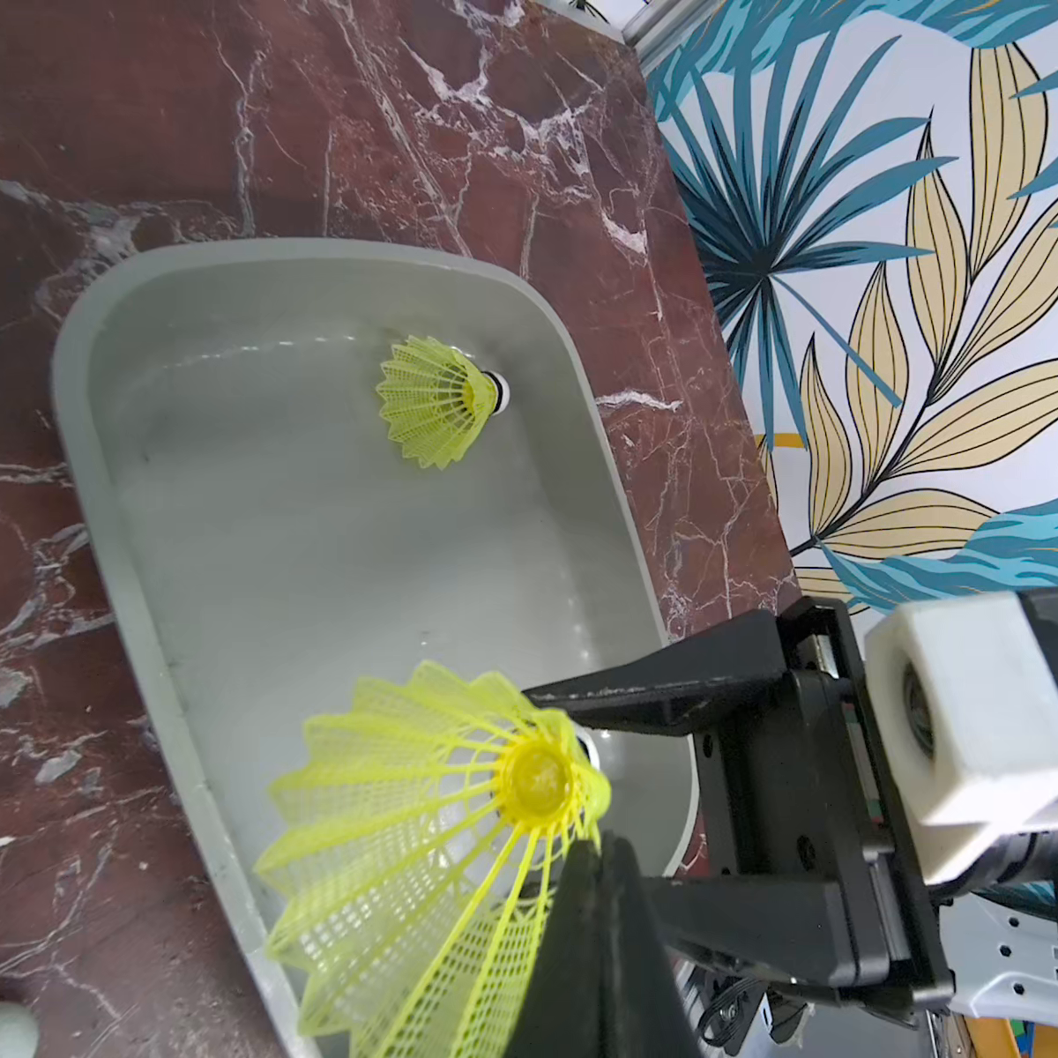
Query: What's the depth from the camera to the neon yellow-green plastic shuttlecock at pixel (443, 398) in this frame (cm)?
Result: 33.3 centimeters
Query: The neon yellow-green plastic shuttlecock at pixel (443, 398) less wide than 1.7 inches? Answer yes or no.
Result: no
